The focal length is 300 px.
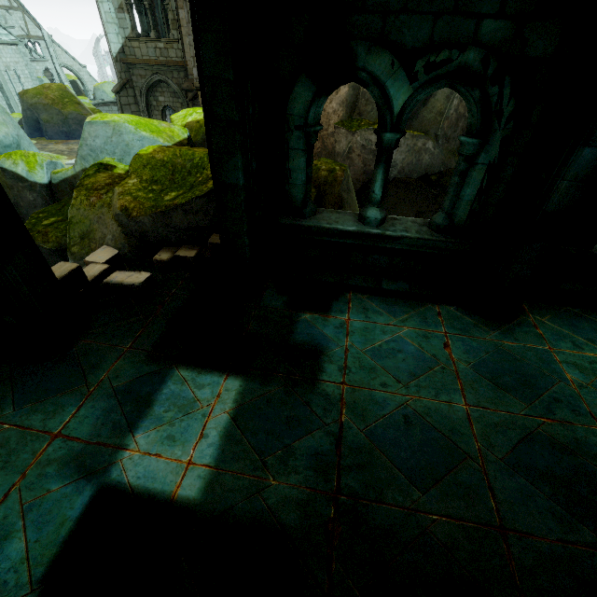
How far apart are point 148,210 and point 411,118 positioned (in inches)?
327

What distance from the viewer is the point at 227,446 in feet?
9.14

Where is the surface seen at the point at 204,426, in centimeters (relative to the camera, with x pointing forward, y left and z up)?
(292, 92, -126)

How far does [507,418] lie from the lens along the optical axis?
311 centimetres

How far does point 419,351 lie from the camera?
12.4ft

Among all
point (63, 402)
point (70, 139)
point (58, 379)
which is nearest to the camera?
point (63, 402)

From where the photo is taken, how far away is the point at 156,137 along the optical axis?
262 inches

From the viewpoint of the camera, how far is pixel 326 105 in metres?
9.88

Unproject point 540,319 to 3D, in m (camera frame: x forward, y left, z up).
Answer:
(4.34, -3.52, -0.31)

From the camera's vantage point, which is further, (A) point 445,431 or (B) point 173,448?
(A) point 445,431

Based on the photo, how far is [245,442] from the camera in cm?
282

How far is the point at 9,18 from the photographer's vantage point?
107 ft

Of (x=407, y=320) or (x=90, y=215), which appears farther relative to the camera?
(x=90, y=215)

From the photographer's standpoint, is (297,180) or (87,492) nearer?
(87,492)

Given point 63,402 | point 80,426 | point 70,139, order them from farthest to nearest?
point 70,139 → point 63,402 → point 80,426

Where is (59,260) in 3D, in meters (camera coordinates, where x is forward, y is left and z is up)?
(5.98, 4.79, 0.76)

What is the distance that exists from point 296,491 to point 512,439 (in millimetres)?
2177

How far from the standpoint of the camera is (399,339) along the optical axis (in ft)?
12.9

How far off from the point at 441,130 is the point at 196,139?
7175 mm

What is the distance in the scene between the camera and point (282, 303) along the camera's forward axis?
14.5 ft

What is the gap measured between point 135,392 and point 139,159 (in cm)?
469

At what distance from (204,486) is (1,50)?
46233mm

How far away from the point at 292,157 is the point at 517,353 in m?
3.86
